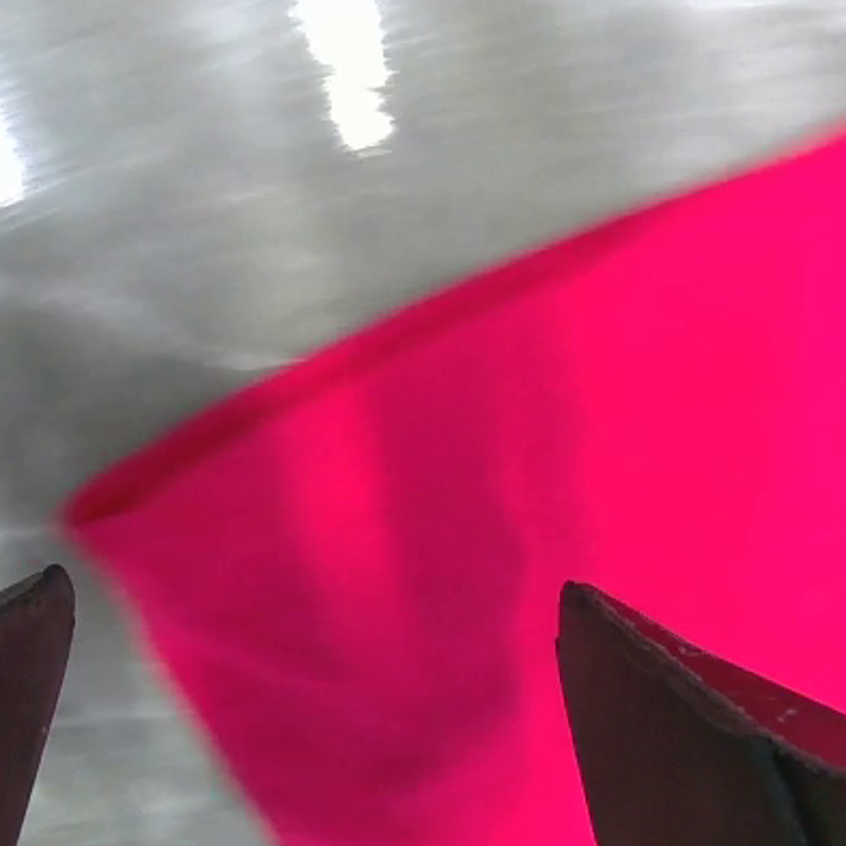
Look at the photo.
fingertip approach offset of the cloth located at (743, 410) ... 39 millimeters
lateral correction for the cloth ... 85 millimeters right
